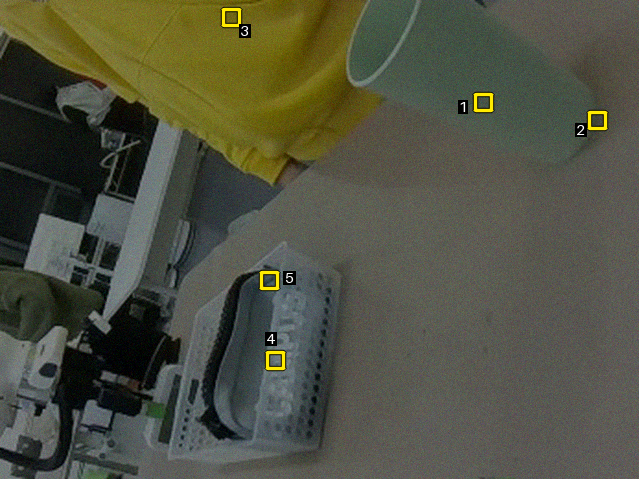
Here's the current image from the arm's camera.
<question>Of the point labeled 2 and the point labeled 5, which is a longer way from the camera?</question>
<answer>The point labeled 5.</answer>
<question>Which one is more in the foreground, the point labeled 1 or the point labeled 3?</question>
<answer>The point labeled 1.</answer>
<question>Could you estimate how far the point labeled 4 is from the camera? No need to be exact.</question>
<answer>645 millimetres.</answer>
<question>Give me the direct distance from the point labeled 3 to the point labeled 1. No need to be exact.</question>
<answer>450 millimetres.</answer>
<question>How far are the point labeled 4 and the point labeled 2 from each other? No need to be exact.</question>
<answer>380 millimetres.</answer>
